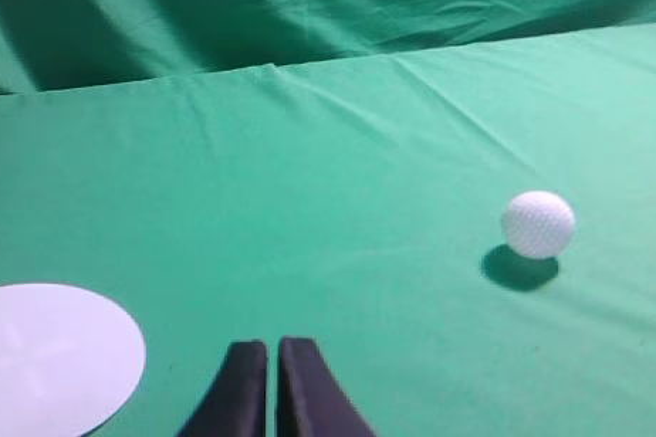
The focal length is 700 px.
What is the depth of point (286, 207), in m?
0.481
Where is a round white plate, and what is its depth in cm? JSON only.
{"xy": [17, 368], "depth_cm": 34.3}
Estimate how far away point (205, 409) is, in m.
0.092
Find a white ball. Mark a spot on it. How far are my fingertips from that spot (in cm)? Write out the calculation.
Where the fingertips would meet: pixel (275, 392), depth ≈ 12.0 cm
White ball: pixel (538, 219), depth ≈ 39.5 cm
Forward = object depth − fingertip depth = 39.5 − 12.0 = 27.5 cm
Right of the fingertips ≈ 15.3 cm
Down from the fingertips ≈ -2.6 cm
Total distance = √(forward² + right² + down²) = √(27.5² + 15.3² + (-2.6)²) = 31.6 cm
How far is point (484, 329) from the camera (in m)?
0.366
